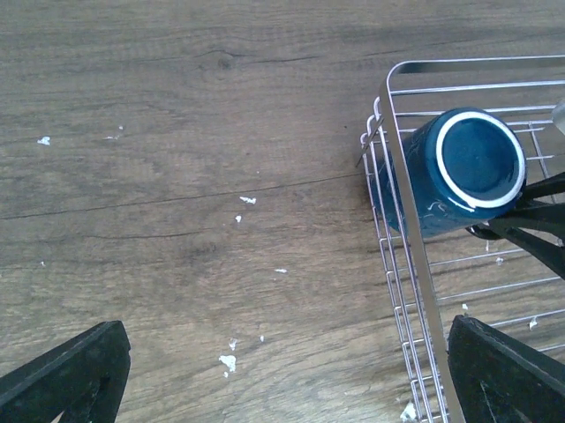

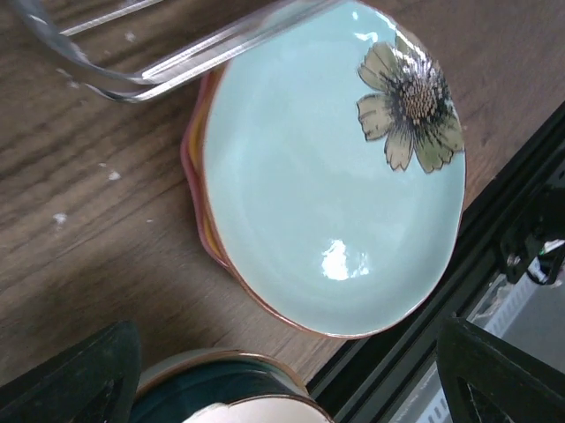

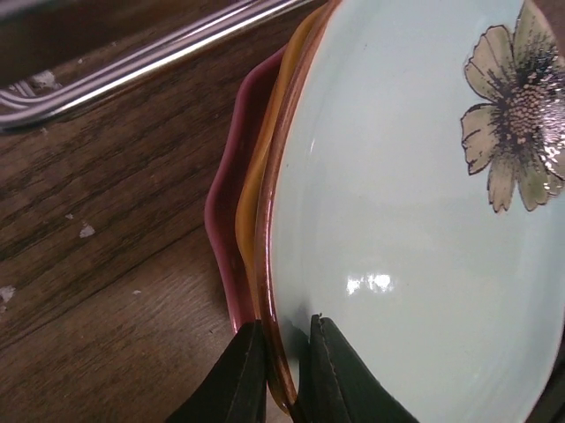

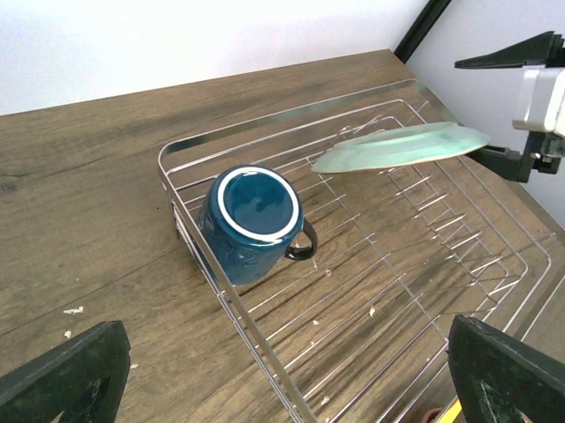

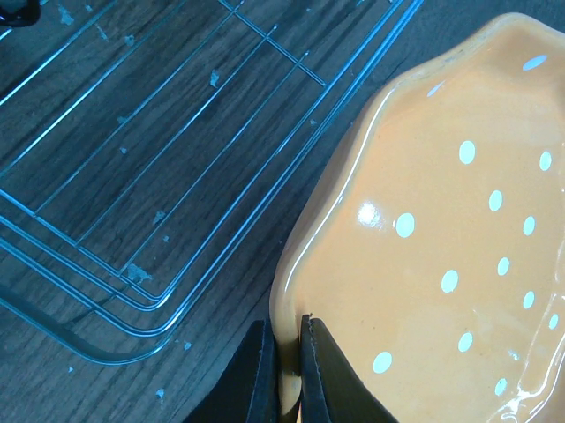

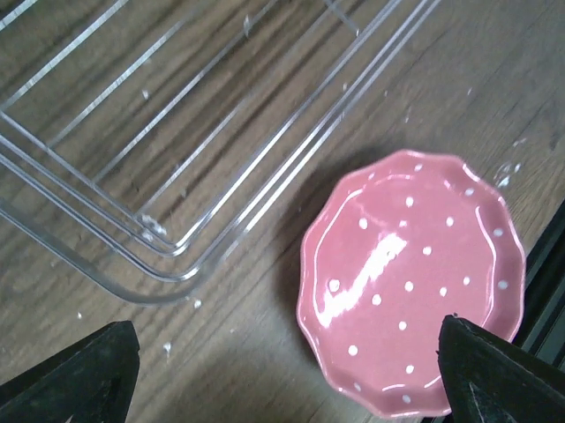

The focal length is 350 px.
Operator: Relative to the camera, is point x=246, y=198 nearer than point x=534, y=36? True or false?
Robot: true
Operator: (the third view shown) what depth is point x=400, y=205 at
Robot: 5.3 inches
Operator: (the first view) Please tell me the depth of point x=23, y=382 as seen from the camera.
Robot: 2.4 inches
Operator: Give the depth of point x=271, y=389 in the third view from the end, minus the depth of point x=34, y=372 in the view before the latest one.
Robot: 4.5 inches
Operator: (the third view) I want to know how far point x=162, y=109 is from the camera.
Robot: 5.4 inches
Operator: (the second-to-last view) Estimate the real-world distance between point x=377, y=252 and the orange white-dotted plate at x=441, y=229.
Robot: 1.1 inches
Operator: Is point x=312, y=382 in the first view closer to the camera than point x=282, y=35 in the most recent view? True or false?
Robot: false
